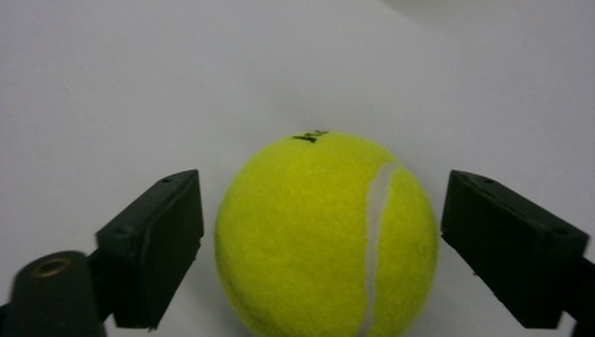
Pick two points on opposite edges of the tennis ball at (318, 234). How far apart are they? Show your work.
Physical size ~ 5.9 cm
Opposite edges: (215, 234), (435, 234)
Apparent size = 435 - 215 = 220 px
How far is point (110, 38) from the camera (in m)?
0.166
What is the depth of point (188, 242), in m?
0.082
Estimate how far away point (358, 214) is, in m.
0.068
